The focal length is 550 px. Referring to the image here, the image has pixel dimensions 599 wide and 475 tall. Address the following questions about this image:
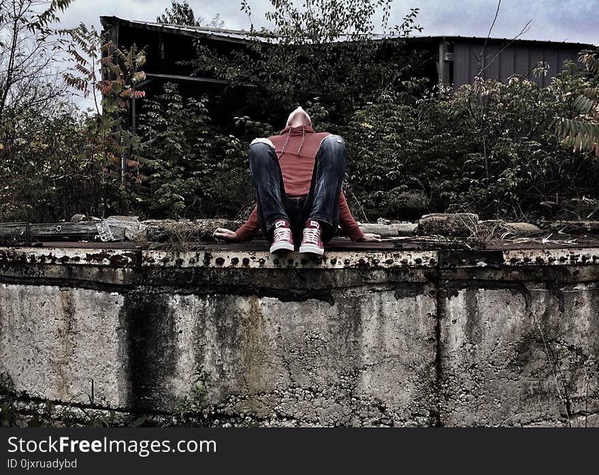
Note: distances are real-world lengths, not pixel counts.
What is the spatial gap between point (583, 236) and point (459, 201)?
3312 millimetres

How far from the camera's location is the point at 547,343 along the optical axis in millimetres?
3129

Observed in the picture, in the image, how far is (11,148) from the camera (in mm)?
7469

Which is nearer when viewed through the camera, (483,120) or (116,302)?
(116,302)

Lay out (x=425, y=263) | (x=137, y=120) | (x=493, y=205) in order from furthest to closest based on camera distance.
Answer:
(x=137, y=120), (x=493, y=205), (x=425, y=263)

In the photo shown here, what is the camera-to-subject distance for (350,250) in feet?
10.5

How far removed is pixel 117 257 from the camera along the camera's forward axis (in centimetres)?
318

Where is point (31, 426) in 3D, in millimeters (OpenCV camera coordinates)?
(-1587, 1119, 3287)

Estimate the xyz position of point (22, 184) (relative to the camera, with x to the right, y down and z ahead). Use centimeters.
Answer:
(-323, -62, 648)

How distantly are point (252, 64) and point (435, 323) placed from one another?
27.1 feet

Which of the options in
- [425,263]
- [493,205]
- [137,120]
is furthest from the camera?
[137,120]

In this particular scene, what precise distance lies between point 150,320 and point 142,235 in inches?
29.7

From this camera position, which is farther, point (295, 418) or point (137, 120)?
point (137, 120)

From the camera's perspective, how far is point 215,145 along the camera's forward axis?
9844mm

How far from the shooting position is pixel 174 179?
8.76 m

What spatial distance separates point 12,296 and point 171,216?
481 cm

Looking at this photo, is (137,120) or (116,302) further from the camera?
(137,120)

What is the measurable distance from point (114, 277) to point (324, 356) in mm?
1288

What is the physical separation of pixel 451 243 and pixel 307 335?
1006mm

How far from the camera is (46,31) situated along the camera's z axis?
290 inches

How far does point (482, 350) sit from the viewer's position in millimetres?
3080

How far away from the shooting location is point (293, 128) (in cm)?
367

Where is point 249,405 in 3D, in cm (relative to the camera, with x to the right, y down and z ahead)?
(-29, 96, 317)
